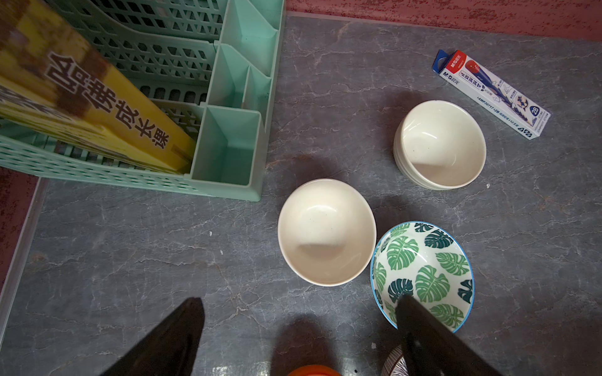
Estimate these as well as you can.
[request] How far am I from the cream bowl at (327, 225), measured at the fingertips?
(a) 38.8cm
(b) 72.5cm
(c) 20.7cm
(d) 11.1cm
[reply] (c)
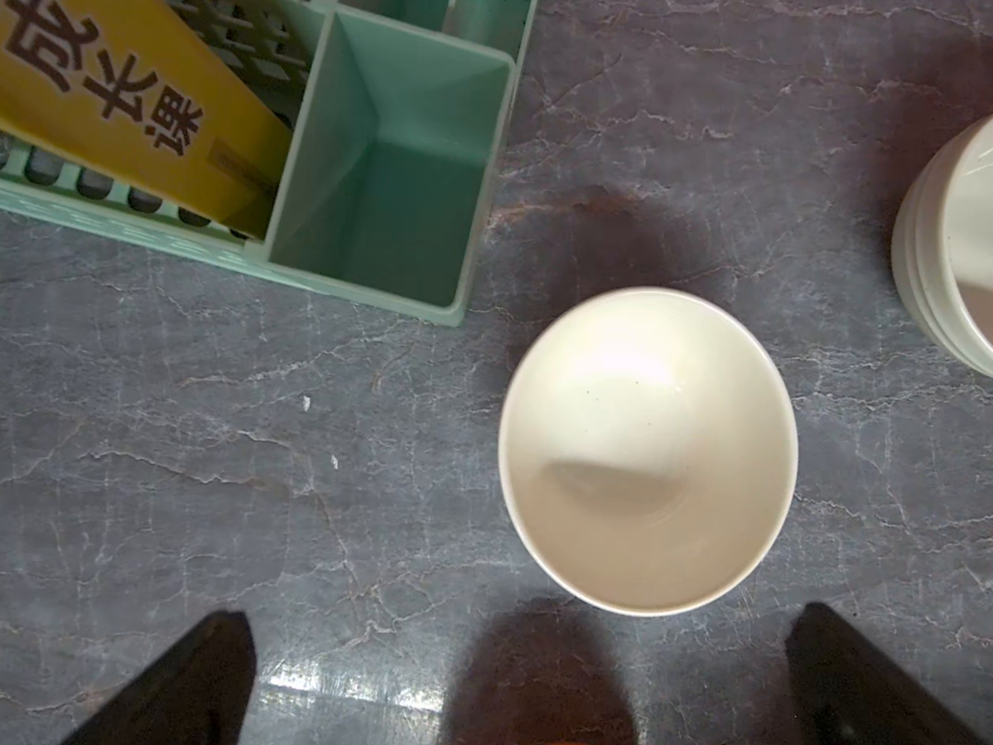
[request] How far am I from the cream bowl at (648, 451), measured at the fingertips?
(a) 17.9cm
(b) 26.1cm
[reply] (a)
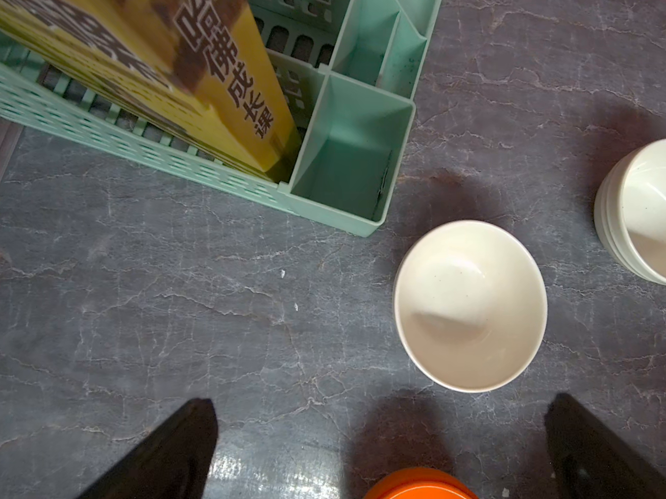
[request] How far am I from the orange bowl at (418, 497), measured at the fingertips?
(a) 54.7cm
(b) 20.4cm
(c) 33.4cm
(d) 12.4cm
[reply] (b)
